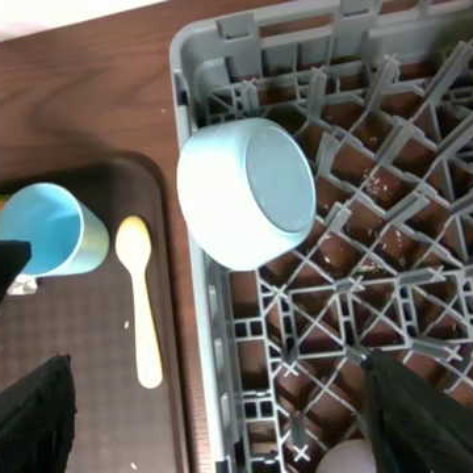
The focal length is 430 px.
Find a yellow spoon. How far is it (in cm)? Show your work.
Location: (133, 247)
Edge pixels: (130, 217), (146, 386)
Size in the image = √((146 − 130)² + (386 − 217)²) = 170 px
Actual size ≈ 15.8 cm
Depth = focal length × actual size / size in the image = 430 × 15.8 / 170 = 40.0 cm
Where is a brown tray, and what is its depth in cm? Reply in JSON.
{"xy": [72, 319], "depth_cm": 41.2}
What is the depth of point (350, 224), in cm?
37.9
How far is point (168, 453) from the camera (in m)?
0.377
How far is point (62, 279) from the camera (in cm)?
42.1
